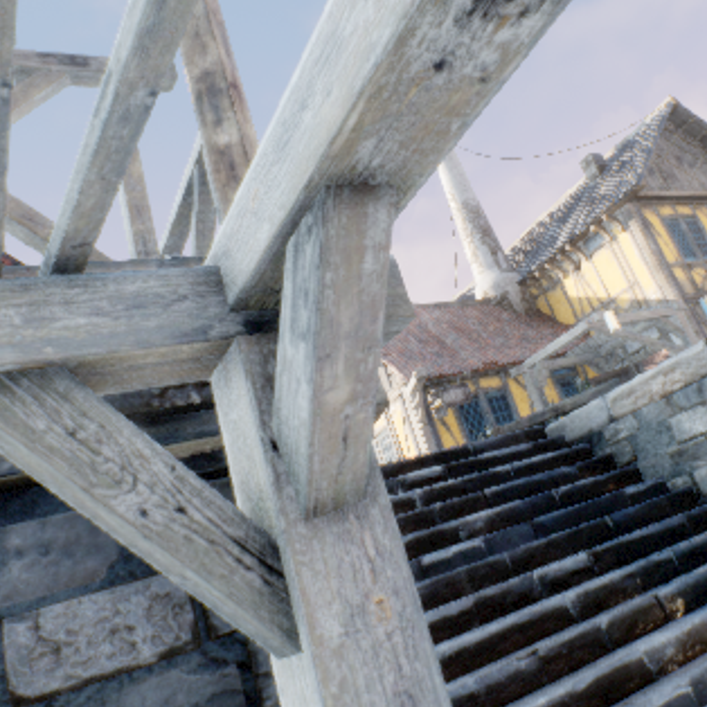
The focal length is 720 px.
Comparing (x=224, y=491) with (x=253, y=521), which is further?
(x=224, y=491)

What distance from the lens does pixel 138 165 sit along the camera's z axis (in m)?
2.73

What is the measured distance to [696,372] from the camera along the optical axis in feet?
20.6

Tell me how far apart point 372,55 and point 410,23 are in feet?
0.30

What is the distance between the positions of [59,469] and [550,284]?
20.7 m

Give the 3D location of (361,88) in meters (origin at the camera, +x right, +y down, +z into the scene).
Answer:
(0.01, -0.41, 1.07)

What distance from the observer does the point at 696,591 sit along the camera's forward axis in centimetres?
519

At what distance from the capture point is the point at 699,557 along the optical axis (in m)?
5.65

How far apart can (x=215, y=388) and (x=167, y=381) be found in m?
0.12

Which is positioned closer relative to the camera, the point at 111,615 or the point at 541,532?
the point at 111,615

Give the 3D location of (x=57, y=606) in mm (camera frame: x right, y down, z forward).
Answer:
(-798, 671, 2149)

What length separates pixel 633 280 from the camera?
18410 millimetres

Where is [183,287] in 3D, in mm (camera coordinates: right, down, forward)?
(-389, -164, 1699)

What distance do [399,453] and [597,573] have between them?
12174 mm

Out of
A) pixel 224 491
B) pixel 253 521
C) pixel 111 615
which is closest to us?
pixel 253 521

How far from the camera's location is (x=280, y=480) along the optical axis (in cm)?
160

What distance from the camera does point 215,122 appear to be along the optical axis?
9.85 feet

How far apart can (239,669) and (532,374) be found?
54.9 ft

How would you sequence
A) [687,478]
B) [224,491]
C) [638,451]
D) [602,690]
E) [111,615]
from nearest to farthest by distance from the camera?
[111,615] < [224,491] < [602,690] < [687,478] < [638,451]

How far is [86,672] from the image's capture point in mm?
2091

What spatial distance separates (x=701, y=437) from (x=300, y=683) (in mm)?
5822

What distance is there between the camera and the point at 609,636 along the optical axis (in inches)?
188
